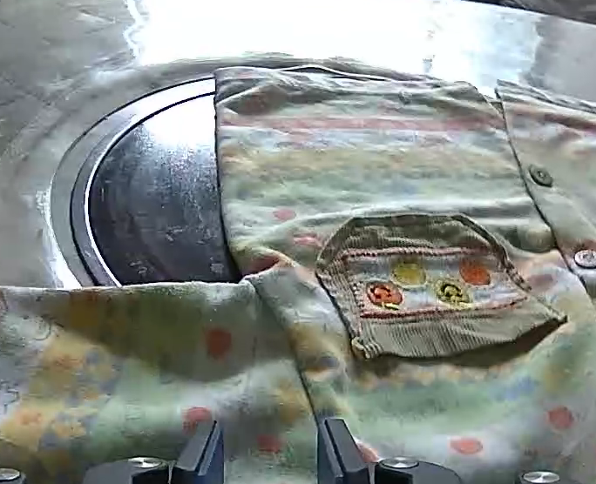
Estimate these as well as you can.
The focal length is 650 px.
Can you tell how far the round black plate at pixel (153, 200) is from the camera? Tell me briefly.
It's roughly 26.3cm from the lens.
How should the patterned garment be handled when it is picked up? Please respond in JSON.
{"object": "patterned garment", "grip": "gently pinch a single edge of the fabric", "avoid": "pulling on the buttons or the stitched decoration", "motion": "lift slowly so that the fabric does not snag"}
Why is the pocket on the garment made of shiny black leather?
The pocket is not black leather; it appears to be made of beige ribbed fabric.
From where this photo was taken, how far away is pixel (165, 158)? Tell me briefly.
29.0cm or so.
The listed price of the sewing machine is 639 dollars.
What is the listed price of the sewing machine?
639 dollars
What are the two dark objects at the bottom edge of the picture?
They appear to be the jaws of the gripper.
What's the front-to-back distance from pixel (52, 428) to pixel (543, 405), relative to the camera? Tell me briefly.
Something like 2.8cm.
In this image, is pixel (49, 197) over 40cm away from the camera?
Nope
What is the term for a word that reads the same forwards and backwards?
A palindrome
